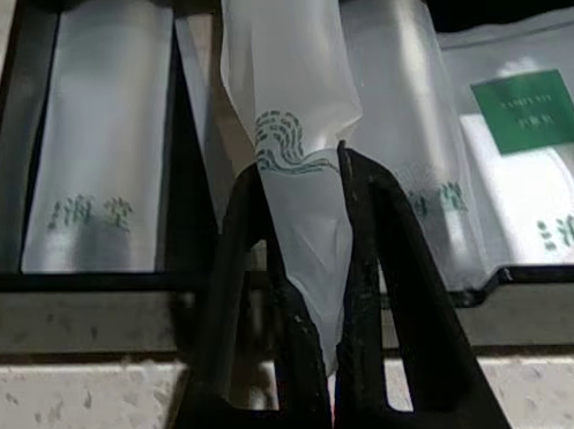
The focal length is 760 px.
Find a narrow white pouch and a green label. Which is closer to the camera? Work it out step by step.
Narrow white pouch: pixel (289, 78), depth ≈ 15.4 cm
Green label: pixel (551, 138), depth ≈ 22.3 cm
Depths: 15.4 < 22.3
Closer: narrow white pouch
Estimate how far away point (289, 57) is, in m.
0.158
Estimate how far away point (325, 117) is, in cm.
14.7
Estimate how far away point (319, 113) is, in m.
0.147
